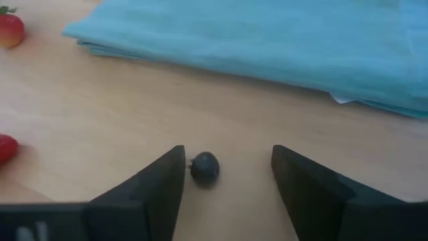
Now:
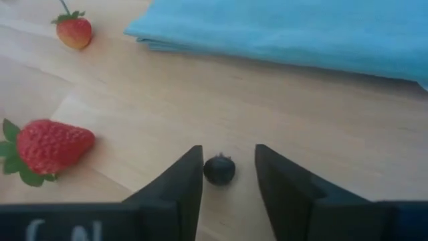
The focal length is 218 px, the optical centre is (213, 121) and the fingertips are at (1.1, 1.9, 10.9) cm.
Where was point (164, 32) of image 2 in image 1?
[108, 36]
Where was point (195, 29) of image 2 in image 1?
[139, 35]
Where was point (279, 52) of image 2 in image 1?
[218, 62]
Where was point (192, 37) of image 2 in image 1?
[136, 43]
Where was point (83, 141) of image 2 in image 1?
[2, 148]
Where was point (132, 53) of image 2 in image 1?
[70, 56]
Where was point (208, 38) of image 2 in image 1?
[152, 45]
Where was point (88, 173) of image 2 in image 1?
[8, 185]
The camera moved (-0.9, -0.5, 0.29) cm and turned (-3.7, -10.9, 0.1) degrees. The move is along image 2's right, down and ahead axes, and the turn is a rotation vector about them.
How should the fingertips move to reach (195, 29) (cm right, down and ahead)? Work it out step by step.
Match in image 1: (139, 35)
Lens distortion: small
With the camera's turn undone = (139, 35) rotated by (3.7, 10.9, -0.1) degrees = (181, 23)
Parallax in x = 181 - 195 = -14 px
Pixels from centre = 181 - 213 = -32 px
Depth = (focal length × move right - pixels from centre × move ahead) / parallax = (218 × (-0.9) - (-32) × 0.29) / (-14) = (-196.2 - (-9.28)) / (-14) = -186.92 / (-14) = 13.4 cm
Right of the camera = (x - centre x) × depth / focal length = (195 - 213) × 13.4 / 218 = -1.1 cm
Down from the camera = (y - centre y) × depth / focal length = (29 - 121) × 13.4 / 218 = -5.7 cm
From the fingertips = (right, down, depth) - fingertips = (-1.1, -5.7, 13.4) - (1.1, 1.9, 10.9) = (-2.2, -7.6, 2.5) cm
If I closed now, would that point be between the fingertips? no
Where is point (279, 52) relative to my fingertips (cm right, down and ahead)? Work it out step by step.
Match in image 1: (218, 62)
Lens distortion: small
With the camera's turn undone = (218, 62) rotated by (3.7, 10.9, -0.1) degrees = (261, 45)
Parallax in x = 261 - 279 = -18 px
Pixels from centre = 261 - 213 = 48 px
Depth = (focal length × move right - pixels from centre × move ahead) / parallax = (218 × (-0.9) - 48 × 0.29) / (-18) = (-196.2 - 13.92) / (-18) = -210.12 / (-18) = 11.7 cm
Right of the camera = (x - centre x) × depth / focal length = (279 - 213) × 11.7 / 218 = 3.5 cm
Down from the camera = (y - centre y) × depth / focal length = (52 - 121) × 11.7 / 218 = -3.7 cm
From the fingertips = (right, down, depth) - fingertips = (3.5, -3.7, 11.7) - (1.1, 1.9, 10.9) = (2.4, -5.6, 0.8) cm
If I closed now, would that point be between the fingertips? no
